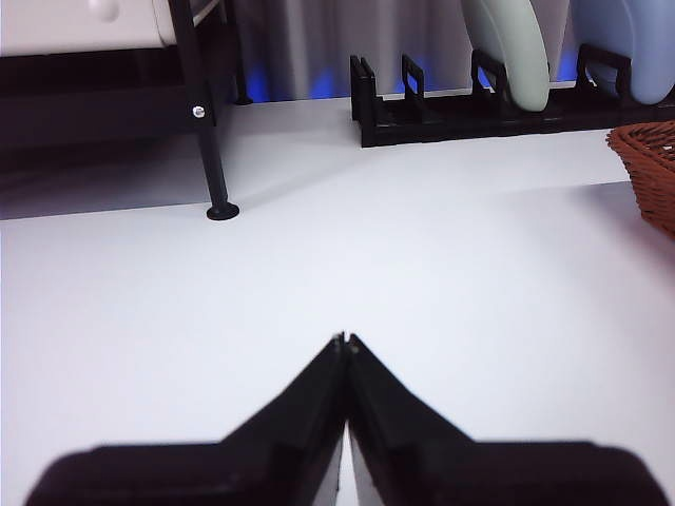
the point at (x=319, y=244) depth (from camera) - 14.8 in
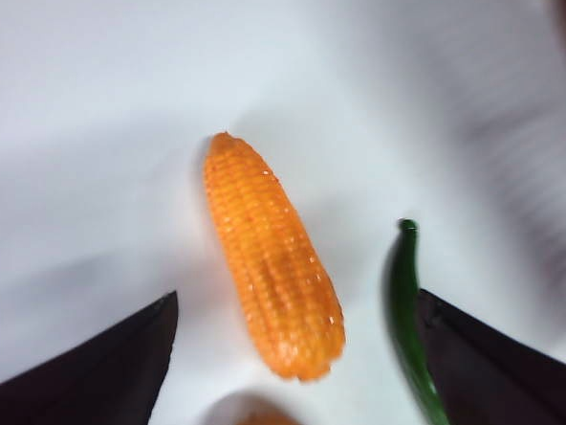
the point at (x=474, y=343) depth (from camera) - 3.7 in
